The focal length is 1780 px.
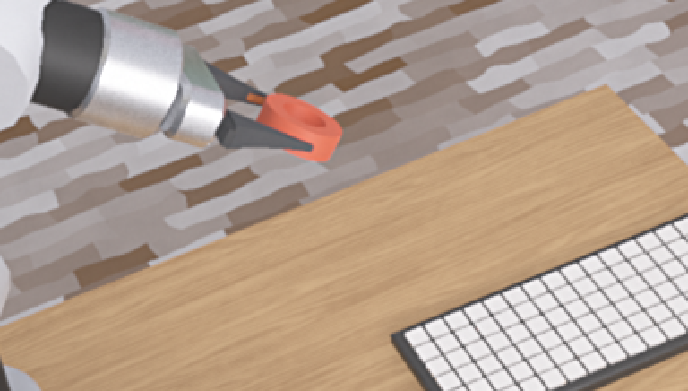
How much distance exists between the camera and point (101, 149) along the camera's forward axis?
2855 millimetres

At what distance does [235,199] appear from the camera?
9.010 feet

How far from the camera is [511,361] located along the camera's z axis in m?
1.497

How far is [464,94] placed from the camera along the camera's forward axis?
2.883 m

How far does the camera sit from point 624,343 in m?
1.502

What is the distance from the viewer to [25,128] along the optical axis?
2909 millimetres

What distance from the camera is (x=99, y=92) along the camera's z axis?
1100mm
